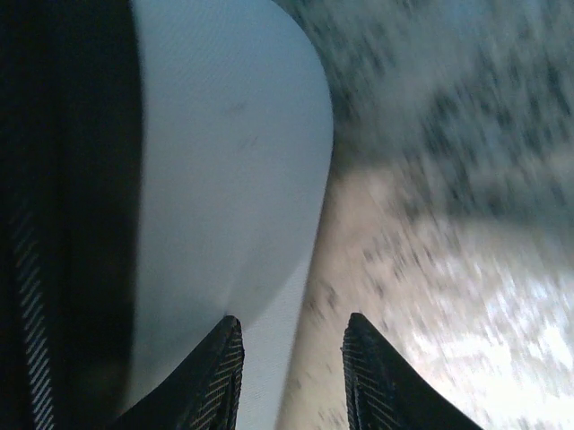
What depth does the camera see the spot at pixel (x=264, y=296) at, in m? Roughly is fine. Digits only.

0.12

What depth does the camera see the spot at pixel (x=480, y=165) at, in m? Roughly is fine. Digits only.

0.10

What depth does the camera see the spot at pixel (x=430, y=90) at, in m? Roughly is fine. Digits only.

0.11

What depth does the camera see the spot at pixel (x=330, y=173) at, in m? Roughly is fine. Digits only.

0.14

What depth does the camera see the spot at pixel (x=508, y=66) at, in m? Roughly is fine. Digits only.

0.10

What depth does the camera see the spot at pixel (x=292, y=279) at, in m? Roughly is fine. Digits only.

0.13

